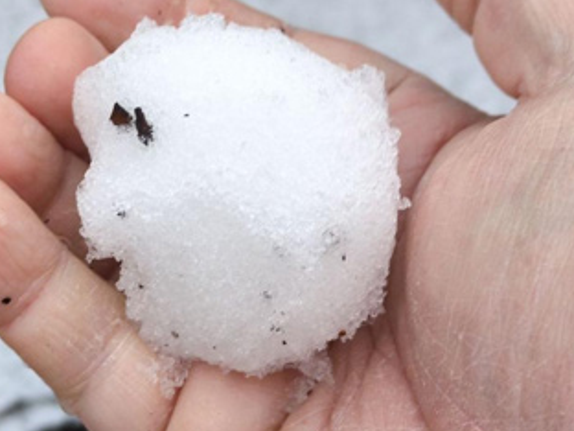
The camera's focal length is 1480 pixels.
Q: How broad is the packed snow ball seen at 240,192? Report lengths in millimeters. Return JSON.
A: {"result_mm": 50}
